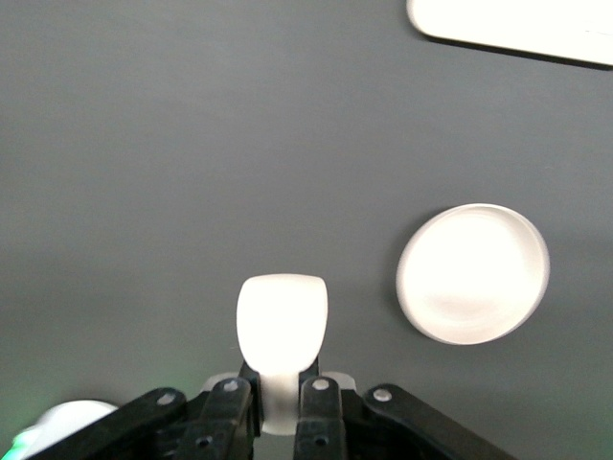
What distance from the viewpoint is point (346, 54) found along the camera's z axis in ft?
1.468

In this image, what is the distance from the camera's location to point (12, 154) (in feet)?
1.519

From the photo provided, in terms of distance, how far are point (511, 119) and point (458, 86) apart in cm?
8.3

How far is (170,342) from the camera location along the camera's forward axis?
0.529 m

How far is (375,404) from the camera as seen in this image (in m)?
0.108

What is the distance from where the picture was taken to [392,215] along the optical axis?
1.627 feet

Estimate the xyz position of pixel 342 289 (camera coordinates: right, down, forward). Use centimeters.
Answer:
(4.6, 7.8, 51.8)

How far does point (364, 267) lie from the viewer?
1.678 feet

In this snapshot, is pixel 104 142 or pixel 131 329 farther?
pixel 131 329

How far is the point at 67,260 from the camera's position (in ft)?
1.629

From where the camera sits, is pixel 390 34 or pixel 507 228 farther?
pixel 507 228

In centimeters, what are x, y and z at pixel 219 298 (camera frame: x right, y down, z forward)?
(-12.5, 8.9, 51.5)

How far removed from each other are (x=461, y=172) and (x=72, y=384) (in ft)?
2.055

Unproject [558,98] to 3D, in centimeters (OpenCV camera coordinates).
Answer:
(31.6, -17.2, 46.5)

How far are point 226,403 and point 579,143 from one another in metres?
0.554

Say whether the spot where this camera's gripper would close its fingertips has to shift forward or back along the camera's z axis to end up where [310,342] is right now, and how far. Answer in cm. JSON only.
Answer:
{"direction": "back", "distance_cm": 2.0}

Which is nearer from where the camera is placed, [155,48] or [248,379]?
[248,379]

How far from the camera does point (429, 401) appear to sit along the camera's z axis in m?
0.562

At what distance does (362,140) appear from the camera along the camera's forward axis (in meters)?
0.472

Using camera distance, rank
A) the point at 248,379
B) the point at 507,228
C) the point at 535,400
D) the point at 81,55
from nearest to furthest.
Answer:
the point at 248,379, the point at 81,55, the point at 507,228, the point at 535,400

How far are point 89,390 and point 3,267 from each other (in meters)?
0.210

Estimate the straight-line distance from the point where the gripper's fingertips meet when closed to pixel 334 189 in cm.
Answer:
34.6

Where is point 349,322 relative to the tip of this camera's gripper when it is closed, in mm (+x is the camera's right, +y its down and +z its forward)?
(67, 64, 365)

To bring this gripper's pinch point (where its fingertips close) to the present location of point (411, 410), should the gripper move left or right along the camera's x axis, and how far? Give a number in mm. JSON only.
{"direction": "right", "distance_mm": 39}

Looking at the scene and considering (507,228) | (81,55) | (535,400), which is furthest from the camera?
(535,400)

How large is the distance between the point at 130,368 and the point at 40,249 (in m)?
0.206

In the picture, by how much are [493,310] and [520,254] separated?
0.087m
